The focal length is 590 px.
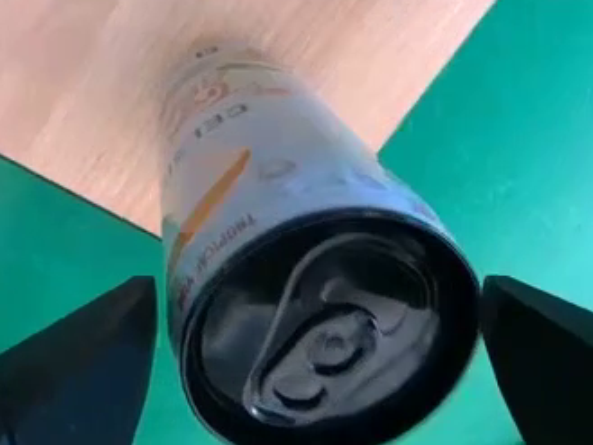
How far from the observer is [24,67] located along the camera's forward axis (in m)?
0.213

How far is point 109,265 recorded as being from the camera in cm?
30.4

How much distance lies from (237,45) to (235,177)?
130 mm

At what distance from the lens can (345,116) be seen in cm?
25.0

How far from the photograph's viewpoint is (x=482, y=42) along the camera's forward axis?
0.295m

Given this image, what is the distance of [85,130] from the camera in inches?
8.98

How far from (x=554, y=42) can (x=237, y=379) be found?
0.900ft

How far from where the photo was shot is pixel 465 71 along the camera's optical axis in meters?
0.301

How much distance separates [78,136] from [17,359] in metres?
0.172

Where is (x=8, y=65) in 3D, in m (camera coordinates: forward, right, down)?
(0.212, -0.106, -0.058)

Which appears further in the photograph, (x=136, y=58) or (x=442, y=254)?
(x=136, y=58)

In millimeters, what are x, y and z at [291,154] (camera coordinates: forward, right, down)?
(112, -1, -13)

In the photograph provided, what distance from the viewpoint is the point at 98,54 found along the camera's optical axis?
217 mm

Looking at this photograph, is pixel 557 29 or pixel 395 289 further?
pixel 557 29

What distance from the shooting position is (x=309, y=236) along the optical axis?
9.5 centimetres

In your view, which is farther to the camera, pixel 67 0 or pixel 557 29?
pixel 557 29

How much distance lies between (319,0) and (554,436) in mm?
185

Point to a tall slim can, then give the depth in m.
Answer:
[282, 267], 0.096 m
